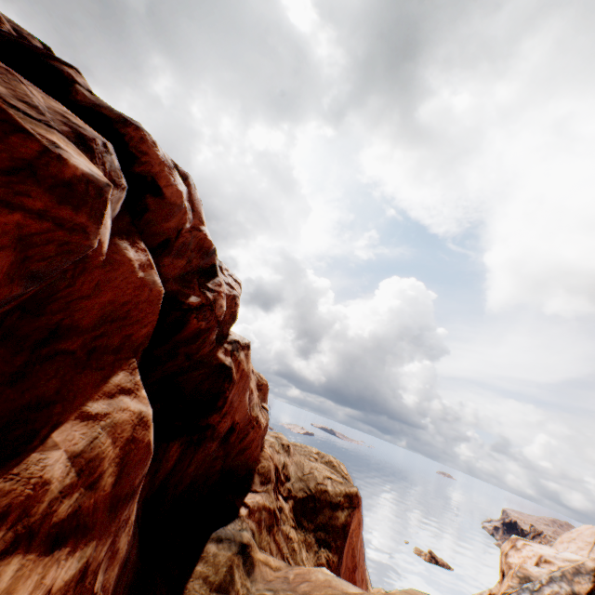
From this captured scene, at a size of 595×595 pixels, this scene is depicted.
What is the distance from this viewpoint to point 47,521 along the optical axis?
3865 mm

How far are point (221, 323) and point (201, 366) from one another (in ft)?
7.74

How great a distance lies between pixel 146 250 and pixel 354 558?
1896 centimetres

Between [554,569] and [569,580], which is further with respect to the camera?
[554,569]

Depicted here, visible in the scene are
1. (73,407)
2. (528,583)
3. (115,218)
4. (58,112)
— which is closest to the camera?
(58,112)

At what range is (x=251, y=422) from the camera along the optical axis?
14086mm

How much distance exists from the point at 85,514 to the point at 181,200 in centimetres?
677

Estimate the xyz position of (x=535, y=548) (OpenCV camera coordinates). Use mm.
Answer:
(22755, 24091, 28500)

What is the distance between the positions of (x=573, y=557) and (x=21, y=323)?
42391 mm

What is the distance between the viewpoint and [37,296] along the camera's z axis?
4418 mm

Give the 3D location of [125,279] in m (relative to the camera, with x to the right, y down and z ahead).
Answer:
(-3.35, -0.35, 5.78)

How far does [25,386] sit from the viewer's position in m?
4.51

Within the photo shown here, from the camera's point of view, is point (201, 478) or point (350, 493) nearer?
point (201, 478)

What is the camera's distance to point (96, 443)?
4.86 meters

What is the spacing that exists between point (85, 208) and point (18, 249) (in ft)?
2.73

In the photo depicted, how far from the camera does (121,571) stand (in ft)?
20.1

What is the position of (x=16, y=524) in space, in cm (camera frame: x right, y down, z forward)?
(-331, 267, 350)

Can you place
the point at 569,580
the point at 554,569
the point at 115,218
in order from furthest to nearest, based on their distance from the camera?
the point at 554,569 → the point at 569,580 → the point at 115,218

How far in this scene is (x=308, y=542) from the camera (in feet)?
47.3

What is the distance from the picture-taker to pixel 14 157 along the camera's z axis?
278 centimetres

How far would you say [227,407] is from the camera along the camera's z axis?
1162 cm

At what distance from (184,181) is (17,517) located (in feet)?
24.6

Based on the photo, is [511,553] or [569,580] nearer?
[569,580]
